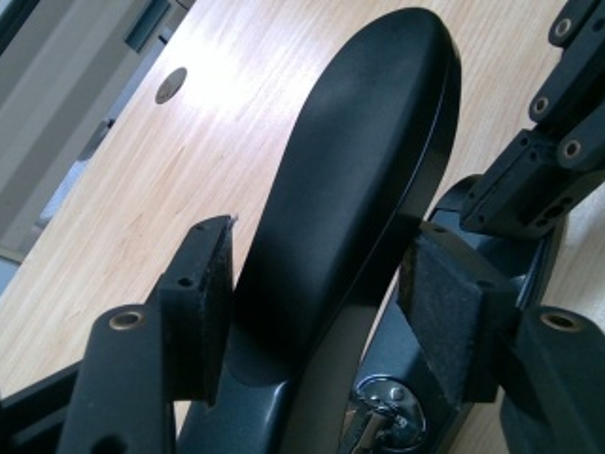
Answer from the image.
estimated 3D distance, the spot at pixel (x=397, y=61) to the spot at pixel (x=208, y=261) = 5.4 cm
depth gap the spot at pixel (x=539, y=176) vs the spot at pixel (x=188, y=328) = 5.7 cm
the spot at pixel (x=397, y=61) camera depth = 8.1 cm
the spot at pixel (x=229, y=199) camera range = 29.1 cm
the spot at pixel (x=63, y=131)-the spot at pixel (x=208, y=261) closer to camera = the spot at pixel (x=208, y=261)
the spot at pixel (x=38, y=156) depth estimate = 125.4 cm
